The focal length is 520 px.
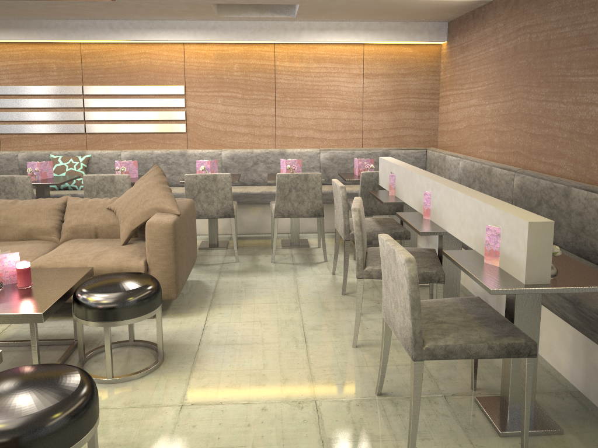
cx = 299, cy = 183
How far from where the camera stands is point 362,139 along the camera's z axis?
574cm

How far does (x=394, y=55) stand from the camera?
563cm

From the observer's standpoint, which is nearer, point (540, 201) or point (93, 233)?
point (540, 201)

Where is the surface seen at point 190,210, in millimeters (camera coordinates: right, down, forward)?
(-765, 193, 3626)

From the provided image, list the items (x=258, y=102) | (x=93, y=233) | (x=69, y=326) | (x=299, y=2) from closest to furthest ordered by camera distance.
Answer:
(x=69, y=326)
(x=93, y=233)
(x=299, y=2)
(x=258, y=102)

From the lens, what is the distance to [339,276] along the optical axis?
3.97m

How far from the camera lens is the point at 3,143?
18.1 feet

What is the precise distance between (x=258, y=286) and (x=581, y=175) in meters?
2.26

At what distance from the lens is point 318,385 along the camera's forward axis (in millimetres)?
2413

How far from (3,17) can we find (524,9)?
4.72m

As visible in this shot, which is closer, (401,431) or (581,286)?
(581,286)

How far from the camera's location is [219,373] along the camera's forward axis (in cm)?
253

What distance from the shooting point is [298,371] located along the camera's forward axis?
2541mm

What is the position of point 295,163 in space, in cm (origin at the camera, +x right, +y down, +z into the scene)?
(-3, -19, 484)

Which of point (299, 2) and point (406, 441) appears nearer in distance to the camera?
point (406, 441)

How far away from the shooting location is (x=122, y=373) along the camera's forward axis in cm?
253

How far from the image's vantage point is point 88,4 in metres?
4.46

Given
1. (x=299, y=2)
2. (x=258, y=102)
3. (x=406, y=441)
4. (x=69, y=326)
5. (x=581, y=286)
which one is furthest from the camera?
(x=258, y=102)

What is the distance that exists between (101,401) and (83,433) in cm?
81

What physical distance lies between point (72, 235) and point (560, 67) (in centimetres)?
343

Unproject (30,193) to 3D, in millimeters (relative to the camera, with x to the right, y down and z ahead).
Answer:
(-2156, 85, 4148)

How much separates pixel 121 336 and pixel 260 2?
9.50 feet

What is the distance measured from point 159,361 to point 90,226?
1.29 m
